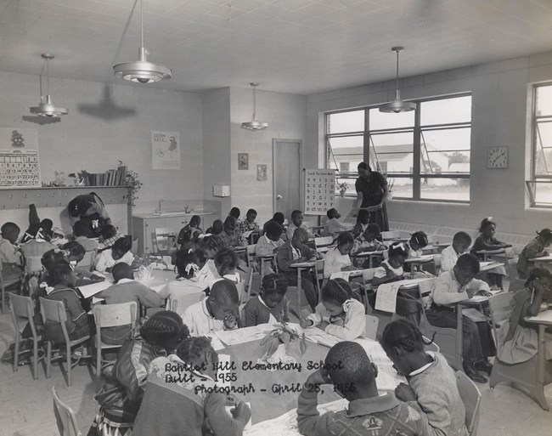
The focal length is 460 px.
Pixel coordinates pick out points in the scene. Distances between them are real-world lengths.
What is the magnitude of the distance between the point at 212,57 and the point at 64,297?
4.91 metres

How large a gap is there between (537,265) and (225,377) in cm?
521

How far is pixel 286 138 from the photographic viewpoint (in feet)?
37.6

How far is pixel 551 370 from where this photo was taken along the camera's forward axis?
3750mm

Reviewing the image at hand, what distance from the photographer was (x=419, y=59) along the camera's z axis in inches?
309

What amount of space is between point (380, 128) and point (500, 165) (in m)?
2.92

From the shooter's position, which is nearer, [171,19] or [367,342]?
[367,342]

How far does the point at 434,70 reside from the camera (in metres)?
8.75

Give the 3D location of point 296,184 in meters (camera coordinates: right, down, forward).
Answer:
(0.54, -0.88, 11.92)

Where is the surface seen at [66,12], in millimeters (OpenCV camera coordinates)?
(-2401, -2357, 5309)

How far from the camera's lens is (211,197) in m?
11.1

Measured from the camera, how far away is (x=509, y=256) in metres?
6.83

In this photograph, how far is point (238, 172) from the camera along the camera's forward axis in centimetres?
1062

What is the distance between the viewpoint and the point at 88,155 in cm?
962

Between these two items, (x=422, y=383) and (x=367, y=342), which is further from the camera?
(x=367, y=342)

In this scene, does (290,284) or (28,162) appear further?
(28,162)

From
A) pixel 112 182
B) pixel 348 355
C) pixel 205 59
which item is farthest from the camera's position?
pixel 112 182

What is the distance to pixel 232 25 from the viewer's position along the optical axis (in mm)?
5816

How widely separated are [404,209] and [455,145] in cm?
162

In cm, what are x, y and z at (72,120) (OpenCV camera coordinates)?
(-411, -197, 936)

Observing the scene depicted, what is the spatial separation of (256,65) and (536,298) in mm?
6076

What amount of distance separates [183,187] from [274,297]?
816 cm

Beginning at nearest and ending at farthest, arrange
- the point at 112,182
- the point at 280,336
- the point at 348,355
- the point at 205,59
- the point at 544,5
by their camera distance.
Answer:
1. the point at 348,355
2. the point at 280,336
3. the point at 544,5
4. the point at 205,59
5. the point at 112,182
